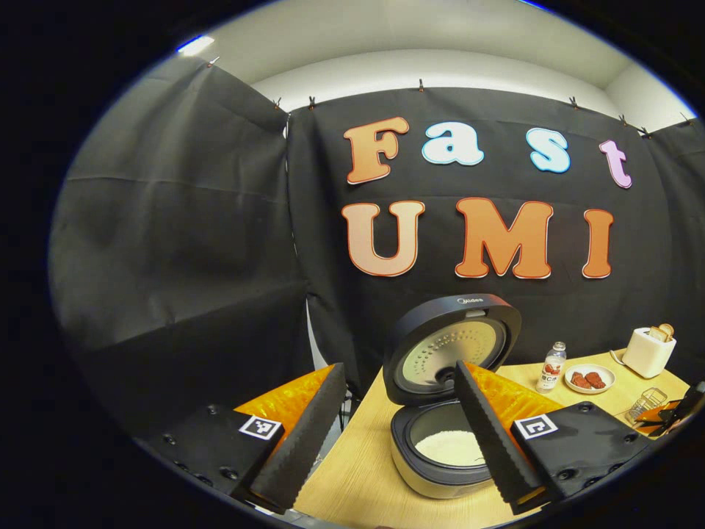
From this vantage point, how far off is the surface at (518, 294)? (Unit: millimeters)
673 mm
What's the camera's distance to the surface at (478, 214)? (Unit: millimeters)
711 mm
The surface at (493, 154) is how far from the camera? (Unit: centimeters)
66.1 cm
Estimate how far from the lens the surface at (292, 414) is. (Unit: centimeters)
8.5 cm
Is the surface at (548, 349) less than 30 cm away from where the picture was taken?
no
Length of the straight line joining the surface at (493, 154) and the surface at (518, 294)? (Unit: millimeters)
600 mm
